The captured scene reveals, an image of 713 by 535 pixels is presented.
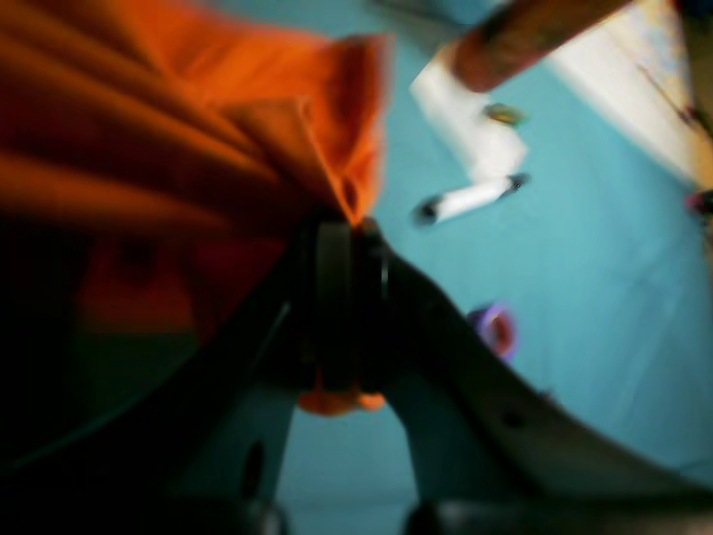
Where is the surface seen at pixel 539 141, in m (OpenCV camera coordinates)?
(0.209, -0.144, 0.468)

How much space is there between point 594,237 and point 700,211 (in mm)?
473

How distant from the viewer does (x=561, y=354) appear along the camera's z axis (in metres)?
0.426

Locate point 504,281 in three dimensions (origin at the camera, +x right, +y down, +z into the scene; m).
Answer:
(0.139, 0.014, 0.385)

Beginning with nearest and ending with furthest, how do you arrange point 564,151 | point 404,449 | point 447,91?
point 404,449 < point 447,91 < point 564,151

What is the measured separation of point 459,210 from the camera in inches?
13.81

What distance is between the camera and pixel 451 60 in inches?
15.18

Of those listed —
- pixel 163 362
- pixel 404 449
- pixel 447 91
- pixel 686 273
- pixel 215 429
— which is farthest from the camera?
pixel 686 273

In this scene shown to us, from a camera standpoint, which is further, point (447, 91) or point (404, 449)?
point (447, 91)

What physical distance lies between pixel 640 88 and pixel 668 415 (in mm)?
542

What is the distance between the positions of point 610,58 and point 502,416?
79.6 centimetres

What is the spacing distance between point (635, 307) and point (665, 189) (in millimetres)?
289

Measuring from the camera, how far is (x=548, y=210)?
1.495 ft

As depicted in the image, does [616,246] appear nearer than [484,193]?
No

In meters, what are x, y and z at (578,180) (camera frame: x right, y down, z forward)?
(0.275, -0.109, 0.510)

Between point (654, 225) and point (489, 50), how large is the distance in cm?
46.9

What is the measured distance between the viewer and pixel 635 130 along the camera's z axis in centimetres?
66.5

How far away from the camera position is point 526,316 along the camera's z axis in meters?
0.398

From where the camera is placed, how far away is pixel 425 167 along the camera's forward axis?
34.2 cm

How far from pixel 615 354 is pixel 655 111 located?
20.36 inches

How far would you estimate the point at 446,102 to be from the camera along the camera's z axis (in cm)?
37.2

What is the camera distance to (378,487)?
0.877 ft

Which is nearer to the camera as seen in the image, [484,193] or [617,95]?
[484,193]
